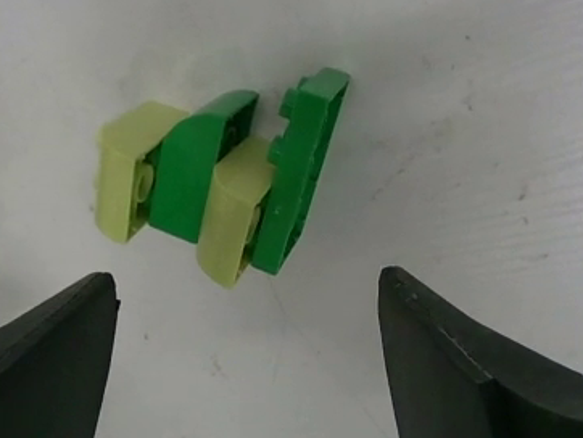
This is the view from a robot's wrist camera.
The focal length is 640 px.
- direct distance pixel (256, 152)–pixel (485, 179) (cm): 8
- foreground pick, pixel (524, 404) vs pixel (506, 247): pixel (524, 404)
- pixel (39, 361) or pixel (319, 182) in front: pixel (39, 361)
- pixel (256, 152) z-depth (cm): 21
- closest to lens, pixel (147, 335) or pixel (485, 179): pixel (485, 179)
